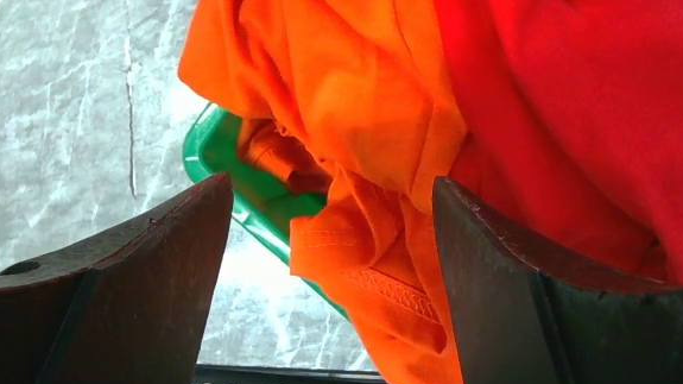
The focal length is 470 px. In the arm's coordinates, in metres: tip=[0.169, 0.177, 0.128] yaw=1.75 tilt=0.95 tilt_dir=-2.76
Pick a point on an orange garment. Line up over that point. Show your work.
Orange garment: pixel (315, 38)
Going straight down, the gripper lands at: (362, 180)
Offset right in the image ≈ -0.014 m
Offset up in the image ≈ 0.055 m
Image right, in the arm's axes = (cos(yaw), sin(yaw)) = (cos(1.75), sin(1.75)) = (-0.178, 0.984)
Image up, in the arm's axes = (-sin(yaw), cos(yaw)) = (-0.984, -0.178)
Move = offset right × image right + offset up × image up = -0.014 × (-0.178, 0.984) + 0.055 × (-0.984, -0.178) = (-0.052, -0.024) m
Goal = tip + move = (0.169, 0.177) + (-0.052, -0.024) = (0.117, 0.153) m
Distance to move = √((-0.052)² + (-0.024)²) = 0.057 m
Already lined up (within 0.02 m)? 0.057 ≥ 0.02, so no
